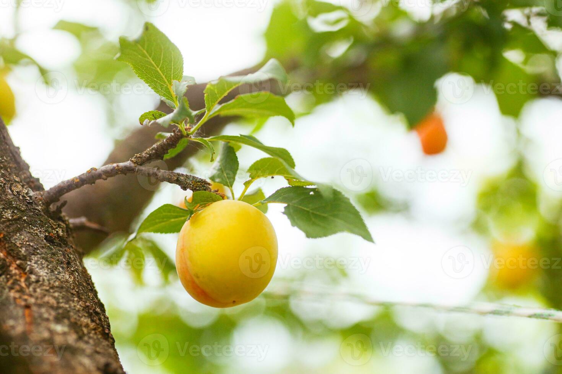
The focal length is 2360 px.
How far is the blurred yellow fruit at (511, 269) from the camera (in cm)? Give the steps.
Edges: (490, 268), (539, 268)
True size ≈ 3.4 cm
Apparent size = 539 − 490 = 49 px
Distance = focal length × true size / apparent size = 2360 × 3.4 / 49 = 163.8 cm
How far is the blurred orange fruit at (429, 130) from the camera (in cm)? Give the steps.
Edges: (426, 116), (440, 153)
True size ≈ 2.5 cm
Apparent size = √((440 − 426)² + (153 − 116)²) = 40 px
Distance = focal length × true size / apparent size = 2360 × 2.5 / 40 = 147.5 cm
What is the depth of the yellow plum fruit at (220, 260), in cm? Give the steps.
Edges: (226, 199), (226, 307)
True size ≈ 3.3 cm
Apparent size = 307 − 199 = 108 px
Distance = focal length × true size / apparent size = 2360 × 3.3 / 108 = 72.1 cm
